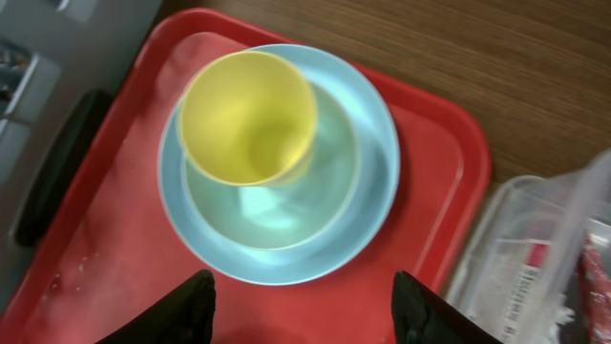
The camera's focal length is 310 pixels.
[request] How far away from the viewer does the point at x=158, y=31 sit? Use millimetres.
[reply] 271 millimetres
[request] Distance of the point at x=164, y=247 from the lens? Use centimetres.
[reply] 25.7 centimetres
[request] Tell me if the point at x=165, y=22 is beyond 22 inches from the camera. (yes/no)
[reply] No
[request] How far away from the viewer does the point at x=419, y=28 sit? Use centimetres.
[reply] 25.7 centimetres
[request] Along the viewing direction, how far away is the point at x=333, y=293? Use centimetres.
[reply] 23.3 centimetres
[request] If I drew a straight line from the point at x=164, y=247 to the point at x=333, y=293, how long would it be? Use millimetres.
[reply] 143 millimetres
